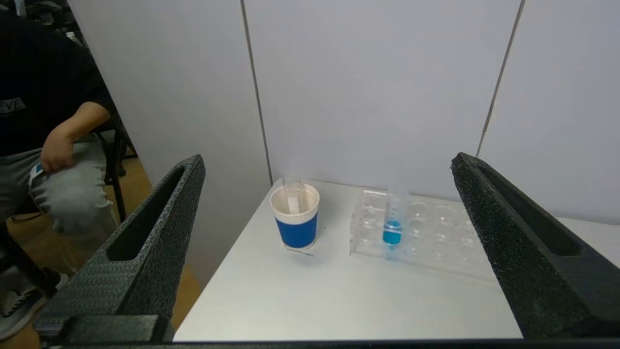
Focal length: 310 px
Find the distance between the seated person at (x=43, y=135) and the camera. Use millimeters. 1182 millimeters
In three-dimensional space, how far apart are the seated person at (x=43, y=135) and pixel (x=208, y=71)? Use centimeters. 98.0 centimeters
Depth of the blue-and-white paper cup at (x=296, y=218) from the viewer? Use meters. 0.492 meters
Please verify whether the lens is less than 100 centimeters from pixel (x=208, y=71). yes
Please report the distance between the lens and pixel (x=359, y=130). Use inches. 23.2 inches
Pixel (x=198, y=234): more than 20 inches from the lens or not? yes
